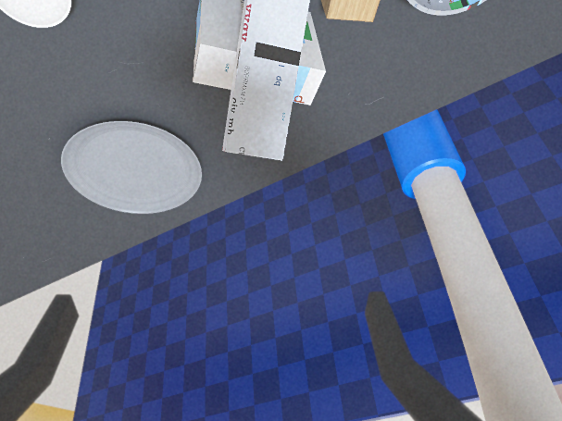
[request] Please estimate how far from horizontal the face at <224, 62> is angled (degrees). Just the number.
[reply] 0
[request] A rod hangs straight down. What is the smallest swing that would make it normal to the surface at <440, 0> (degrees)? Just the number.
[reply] 70
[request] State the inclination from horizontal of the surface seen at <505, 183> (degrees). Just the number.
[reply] 90
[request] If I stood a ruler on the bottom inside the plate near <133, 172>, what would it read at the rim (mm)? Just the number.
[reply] 10
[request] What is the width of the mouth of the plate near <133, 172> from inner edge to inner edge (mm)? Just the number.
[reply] 176
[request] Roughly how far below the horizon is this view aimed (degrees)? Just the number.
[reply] 37
